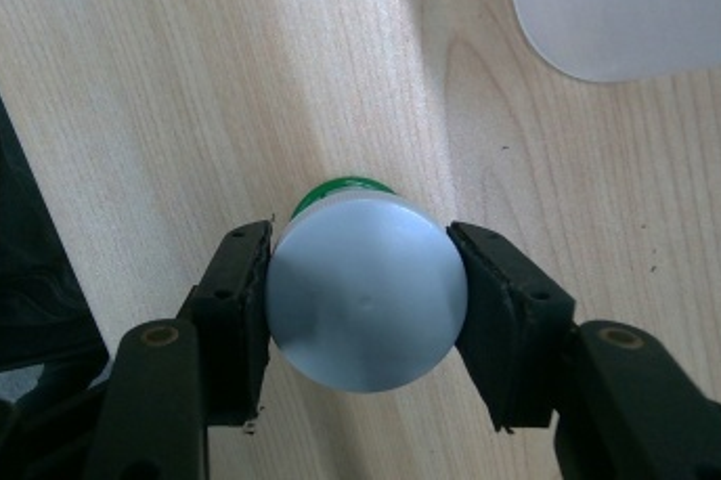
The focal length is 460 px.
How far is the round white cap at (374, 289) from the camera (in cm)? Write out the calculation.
Physical size ≈ 3.8 cm
Edge pixels: (267, 289), (466, 289)
Size in the image = 466 − 267 = 199 px
Distance from the camera = focal length × physical size ÷ size in the image = 460 × 3.8 ÷ 199 = 8.8 cm
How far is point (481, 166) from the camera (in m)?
0.136
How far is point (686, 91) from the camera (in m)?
0.131
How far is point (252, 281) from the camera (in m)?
0.080
